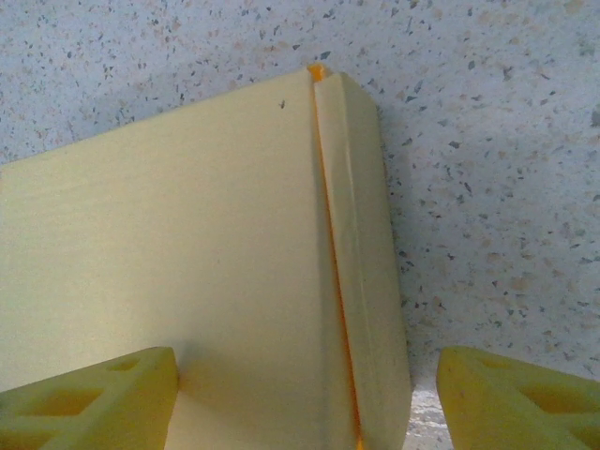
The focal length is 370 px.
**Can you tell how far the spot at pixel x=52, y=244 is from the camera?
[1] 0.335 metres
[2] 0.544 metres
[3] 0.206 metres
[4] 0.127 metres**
[4] 0.127 metres

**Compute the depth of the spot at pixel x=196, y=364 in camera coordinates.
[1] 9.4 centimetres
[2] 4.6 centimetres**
[1] 9.4 centimetres

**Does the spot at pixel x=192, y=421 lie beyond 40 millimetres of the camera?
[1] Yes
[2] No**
[1] Yes

